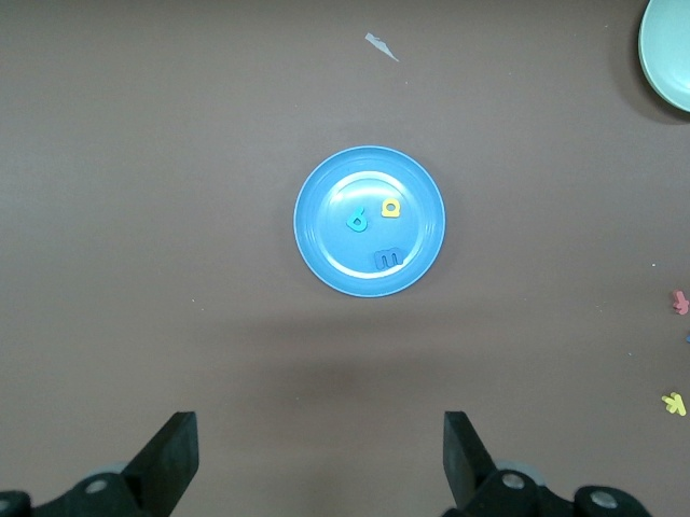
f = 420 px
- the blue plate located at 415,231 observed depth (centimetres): 57
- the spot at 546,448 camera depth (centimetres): 60
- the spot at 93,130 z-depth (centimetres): 57
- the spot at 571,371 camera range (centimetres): 59
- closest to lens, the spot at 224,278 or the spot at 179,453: spot at 179,453
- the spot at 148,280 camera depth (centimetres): 59
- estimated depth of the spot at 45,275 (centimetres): 59
